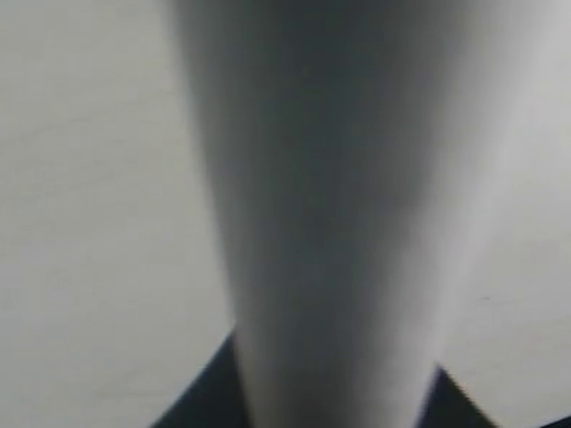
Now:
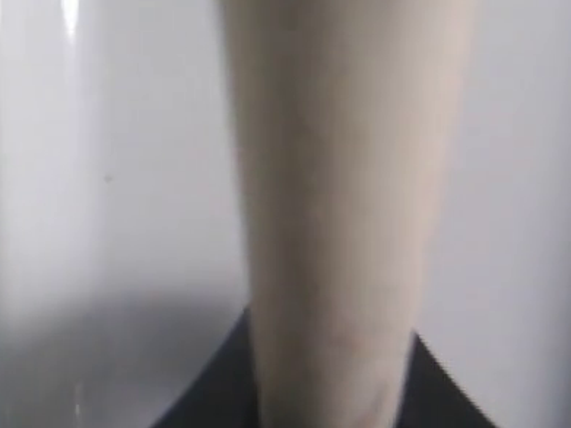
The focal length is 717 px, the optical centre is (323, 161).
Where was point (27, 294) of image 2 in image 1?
out of view
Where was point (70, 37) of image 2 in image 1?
out of view
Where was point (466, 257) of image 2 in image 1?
out of view
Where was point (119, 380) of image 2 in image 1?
out of view
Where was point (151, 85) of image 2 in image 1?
out of view
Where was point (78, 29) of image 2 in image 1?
out of view
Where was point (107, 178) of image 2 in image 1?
out of view
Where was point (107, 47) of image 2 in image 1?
out of view
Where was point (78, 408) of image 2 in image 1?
out of view
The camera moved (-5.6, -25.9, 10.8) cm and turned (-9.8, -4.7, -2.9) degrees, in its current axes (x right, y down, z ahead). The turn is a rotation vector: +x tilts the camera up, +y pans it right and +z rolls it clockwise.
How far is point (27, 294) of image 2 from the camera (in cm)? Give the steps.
In image 1: out of view, so can't triangulate
Depth: about 11.9 cm
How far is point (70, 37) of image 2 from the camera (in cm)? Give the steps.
In image 1: out of view, so can't triangulate
Depth: about 11.3 cm
